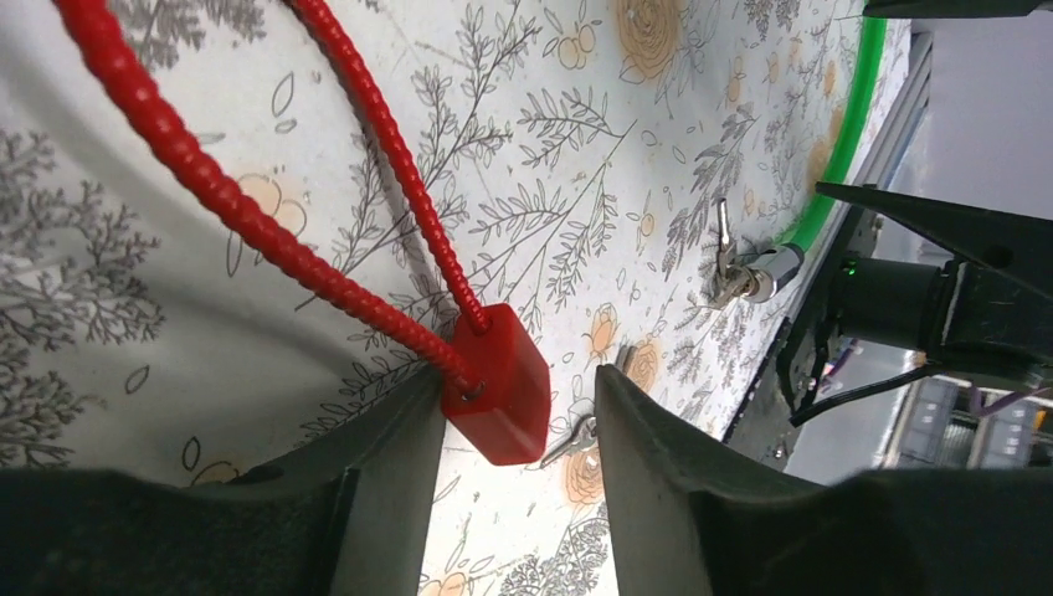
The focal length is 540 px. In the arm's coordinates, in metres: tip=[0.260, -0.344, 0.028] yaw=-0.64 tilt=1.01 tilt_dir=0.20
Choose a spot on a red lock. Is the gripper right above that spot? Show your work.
Red lock: pixel (498, 416)
Spot straight below the gripper: (521, 370)
Error right in the picture ≈ -0.012 m
Error up in the picture ≈ -0.009 m
Picture right, in the arm's axes = (cos(yaw), sin(yaw)) = (cos(-0.64), sin(-0.64)) = (0.802, -0.597)
Picture up, in the arm's axes = (-sin(yaw), cos(yaw)) = (0.597, 0.802)
Move = error right × picture right + error up × picture up = -0.012 × (0.802, -0.597) + (-0.009) × (0.597, 0.802) = (-0.015, 0.000) m
Goal = tip + move = (0.260, -0.344) + (-0.015, 0.000) = (0.245, -0.344) m
Length of the move = √((-0.015)² + 0.000²) = 0.015 m
Lined up (within 0.02 m)? 0.015 < 0.02, so yes
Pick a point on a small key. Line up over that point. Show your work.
Small key: pixel (582, 437)
Spot straight below the gripper: (521, 370)
Error right in the picture ≈ 0.054 m
Error up in the picture ≈ -0.044 m
Picture right, in the arm's axes = (cos(yaw), sin(yaw)) = (cos(-0.64), sin(-0.64)) = (0.802, -0.597)
Picture up, in the arm's axes = (-sin(yaw), cos(yaw)) = (0.597, 0.802)
Move = error right × picture right + error up × picture up = 0.054 × (0.802, -0.597) + (-0.044) × (0.597, 0.802) = (0.017, -0.068) m
Goal = tip + move = (0.260, -0.344) + (0.017, -0.068) = (0.277, -0.412) m
Length of the move = √(0.017² + (-0.068)²) = 0.070 m
Lined up to begin with (within 0.02 m)? 0.070 ≥ 0.02, so no
